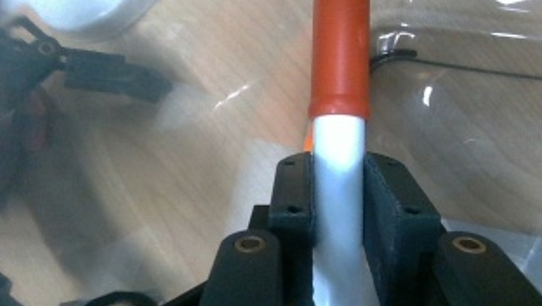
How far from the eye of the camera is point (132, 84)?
0.190 metres

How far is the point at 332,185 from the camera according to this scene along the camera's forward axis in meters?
0.097

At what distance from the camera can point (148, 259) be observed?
0.185 meters

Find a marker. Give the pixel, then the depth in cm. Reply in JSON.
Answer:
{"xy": [337, 46], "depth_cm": 10.7}

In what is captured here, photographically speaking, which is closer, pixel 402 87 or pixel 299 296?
pixel 299 296

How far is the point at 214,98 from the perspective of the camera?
17.7 cm

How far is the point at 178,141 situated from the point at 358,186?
107 millimetres

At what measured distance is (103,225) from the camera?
0.633 feet

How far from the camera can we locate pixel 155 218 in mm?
184

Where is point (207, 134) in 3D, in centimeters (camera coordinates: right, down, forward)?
(-2.9, -0.8, 17.7)

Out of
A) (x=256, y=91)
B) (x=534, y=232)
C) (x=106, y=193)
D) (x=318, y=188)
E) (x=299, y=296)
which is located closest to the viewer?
(x=299, y=296)

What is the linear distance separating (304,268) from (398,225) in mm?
21

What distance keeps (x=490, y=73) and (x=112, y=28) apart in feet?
0.570

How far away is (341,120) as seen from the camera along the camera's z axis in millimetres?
102

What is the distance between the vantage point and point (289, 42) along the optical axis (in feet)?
0.547

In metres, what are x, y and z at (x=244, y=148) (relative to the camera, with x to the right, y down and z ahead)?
(-0.012, -0.002, 0.172)

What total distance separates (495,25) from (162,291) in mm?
186

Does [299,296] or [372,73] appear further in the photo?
[372,73]
